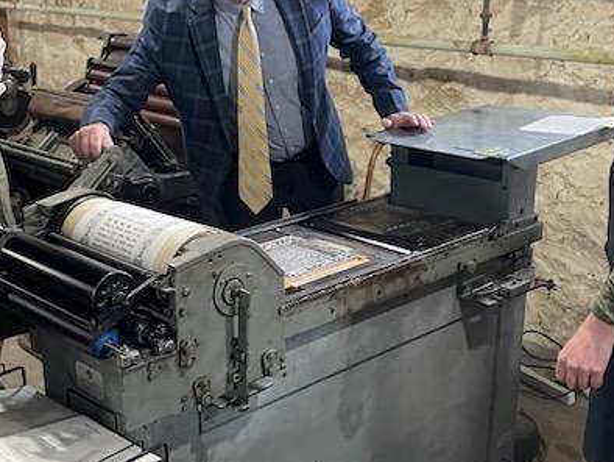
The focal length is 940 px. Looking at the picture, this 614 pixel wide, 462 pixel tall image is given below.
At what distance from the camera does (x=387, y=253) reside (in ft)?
6.18

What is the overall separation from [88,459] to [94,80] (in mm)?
2512

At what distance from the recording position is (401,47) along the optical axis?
3.14 metres

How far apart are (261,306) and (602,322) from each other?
0.51 meters

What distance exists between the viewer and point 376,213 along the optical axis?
7.03 ft

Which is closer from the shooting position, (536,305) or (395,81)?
(395,81)

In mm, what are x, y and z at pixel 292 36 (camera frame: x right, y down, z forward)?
(-38, -459, 2251)

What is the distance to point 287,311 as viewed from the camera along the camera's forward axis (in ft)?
5.17

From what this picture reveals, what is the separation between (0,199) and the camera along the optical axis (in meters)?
2.38

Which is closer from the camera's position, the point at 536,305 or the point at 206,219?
the point at 206,219

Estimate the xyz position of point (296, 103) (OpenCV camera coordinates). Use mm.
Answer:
(-27, -305, 2282)

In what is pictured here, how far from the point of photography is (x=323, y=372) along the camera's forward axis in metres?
1.73

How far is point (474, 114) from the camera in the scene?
7.40 ft

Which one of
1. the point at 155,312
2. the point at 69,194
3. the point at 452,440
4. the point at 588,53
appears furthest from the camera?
the point at 588,53

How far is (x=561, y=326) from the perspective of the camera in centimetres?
308

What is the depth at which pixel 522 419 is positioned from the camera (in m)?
2.50

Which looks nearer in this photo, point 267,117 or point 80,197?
point 80,197

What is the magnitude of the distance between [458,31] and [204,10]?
3.54ft

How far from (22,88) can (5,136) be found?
19 cm

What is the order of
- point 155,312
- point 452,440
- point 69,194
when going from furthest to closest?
point 452,440 → point 69,194 → point 155,312

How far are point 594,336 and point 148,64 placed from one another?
1.30 meters

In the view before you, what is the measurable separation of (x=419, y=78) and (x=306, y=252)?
143 cm

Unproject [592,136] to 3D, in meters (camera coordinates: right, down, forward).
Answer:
(0.58, -0.19, 1.99)
